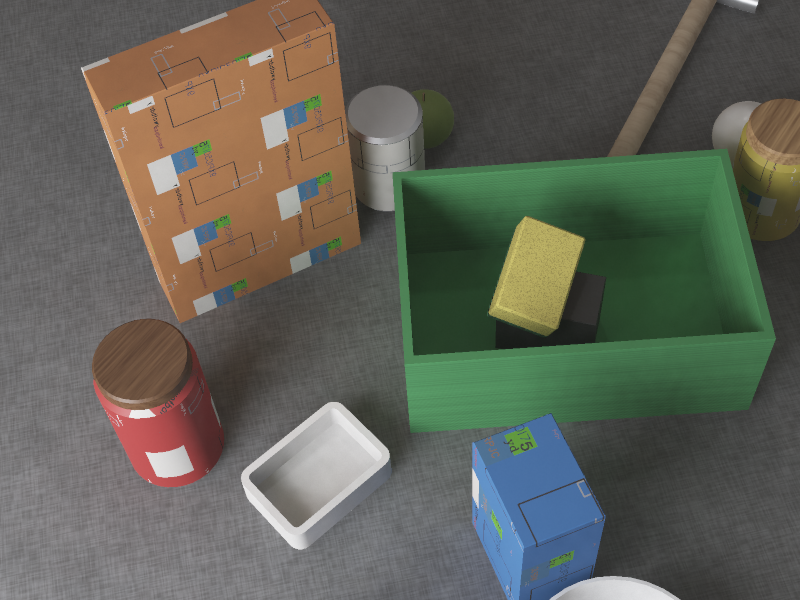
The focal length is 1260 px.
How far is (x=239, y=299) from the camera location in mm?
1203

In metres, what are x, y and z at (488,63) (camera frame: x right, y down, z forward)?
(0.096, -0.255, 1.358)

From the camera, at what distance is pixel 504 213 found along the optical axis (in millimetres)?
1173

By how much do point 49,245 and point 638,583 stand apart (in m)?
0.659

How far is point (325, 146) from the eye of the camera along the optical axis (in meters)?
1.095

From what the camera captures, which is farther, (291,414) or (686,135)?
(686,135)

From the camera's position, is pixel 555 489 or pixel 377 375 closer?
pixel 555 489

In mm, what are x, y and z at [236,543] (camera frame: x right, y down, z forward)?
(-139, 206, 1066)

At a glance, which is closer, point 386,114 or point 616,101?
point 386,114

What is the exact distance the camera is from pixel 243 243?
45.03 inches

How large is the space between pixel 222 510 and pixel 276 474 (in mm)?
55

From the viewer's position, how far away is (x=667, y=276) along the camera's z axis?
1.192 m

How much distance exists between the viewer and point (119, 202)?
127.6cm

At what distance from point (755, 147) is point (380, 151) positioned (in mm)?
339

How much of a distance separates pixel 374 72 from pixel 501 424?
1.471ft

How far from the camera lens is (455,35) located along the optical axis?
4.538 ft

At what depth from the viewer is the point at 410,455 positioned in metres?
1.104

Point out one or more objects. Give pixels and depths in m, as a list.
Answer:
- box (534, 510): 0.908 m
- tray (316, 474): 1.095 m
